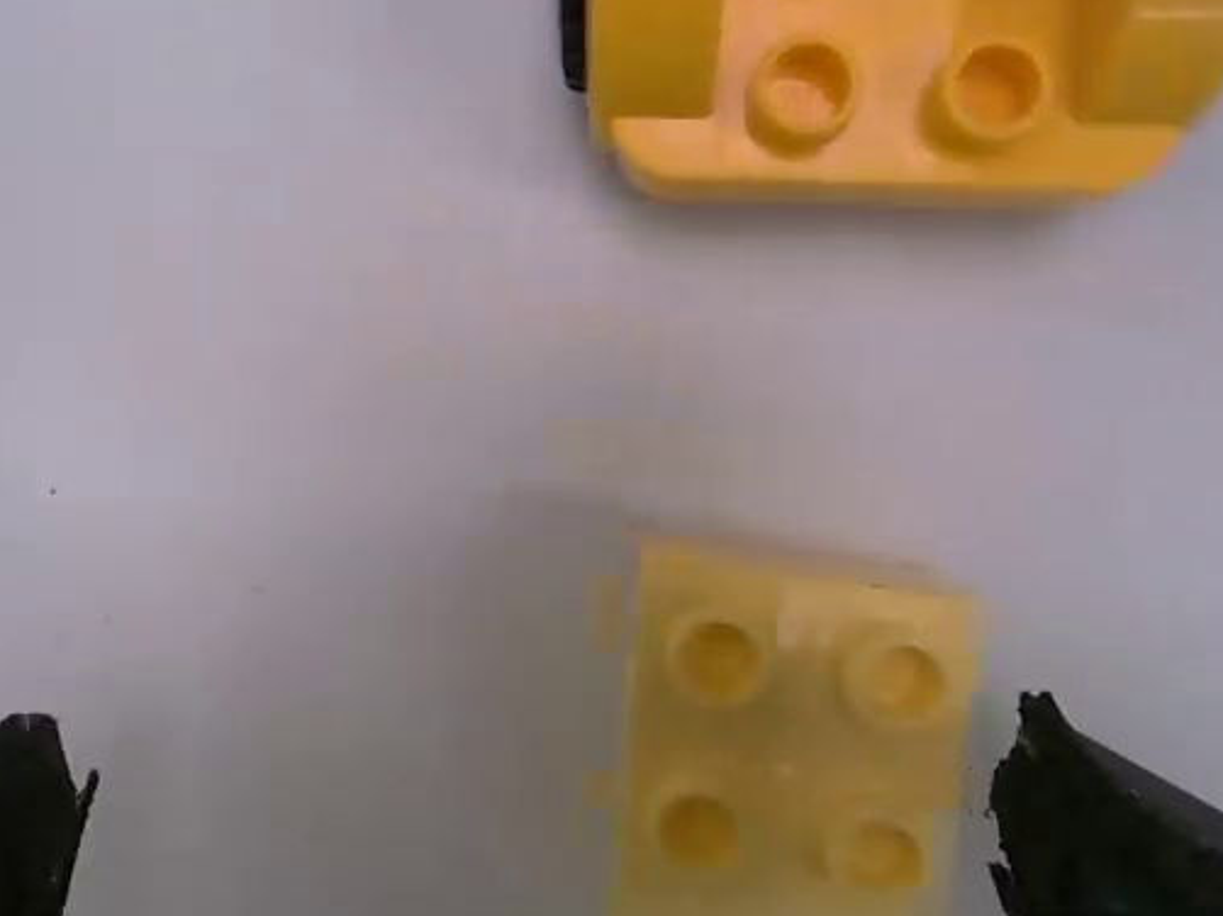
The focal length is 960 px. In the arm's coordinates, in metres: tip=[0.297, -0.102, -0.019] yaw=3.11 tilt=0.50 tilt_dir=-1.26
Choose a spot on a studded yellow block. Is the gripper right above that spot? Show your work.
Studded yellow block: at (790, 771)
Spot straight below the gripper: (557, 722)
Error right in the picture ≈ 0.025 m
Error up in the picture ≈ 0.003 m
Picture right, in the arm's axes = (cos(yaw), sin(yaw)) = (cos(3.11), sin(3.11)) = (-1.000, 0.032)
Picture up, in the arm's axes = (-sin(yaw), cos(yaw)) = (-0.032, -1.000)
Move = error right × picture right + error up × picture up = 0.025 × (-1.000, 0.032) + 0.003 × (-0.032, -1.000) = (-0.025, -0.002) m
Target = tip + move = (0.297, -0.102) + (-0.025, -0.002) = (0.272, -0.104) m
Distance to move = √((-0.025)² + (-0.002)²) = 0.025 m
Lined up (within 0.02 m)? 0.025 ≥ 0.02, so no
